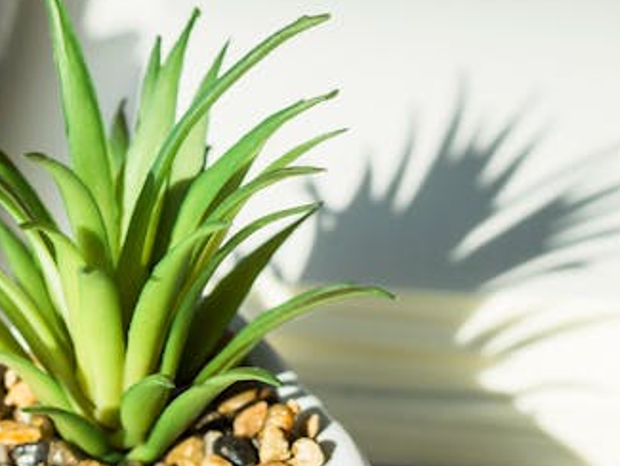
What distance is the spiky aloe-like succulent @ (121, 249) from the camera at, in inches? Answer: 17.5 in
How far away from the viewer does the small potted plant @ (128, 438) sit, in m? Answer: 0.452 m
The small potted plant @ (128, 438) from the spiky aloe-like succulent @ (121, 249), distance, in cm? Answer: 2.8 cm
